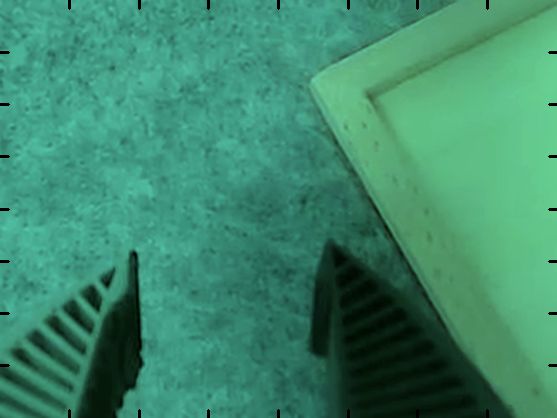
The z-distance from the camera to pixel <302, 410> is 172 mm.
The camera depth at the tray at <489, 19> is 184 mm.
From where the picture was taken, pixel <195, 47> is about 191 mm away.
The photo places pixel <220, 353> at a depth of 175 mm.
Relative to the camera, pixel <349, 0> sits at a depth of 193 mm.
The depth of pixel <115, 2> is 195 mm.
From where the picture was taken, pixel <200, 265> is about 180 mm away.
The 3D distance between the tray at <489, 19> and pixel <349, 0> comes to 34 mm.
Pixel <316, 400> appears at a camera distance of 172 mm.
